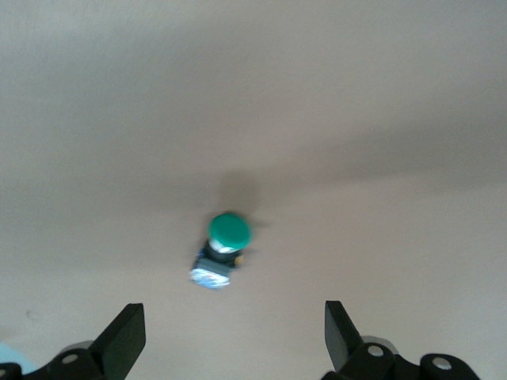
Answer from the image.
Question: Planning a pinch grasp on the green cap @ (230, 229): how wide is it? Give it in meters. Round it. Reply in plain English.
Answer: Looks like 0.04 m.

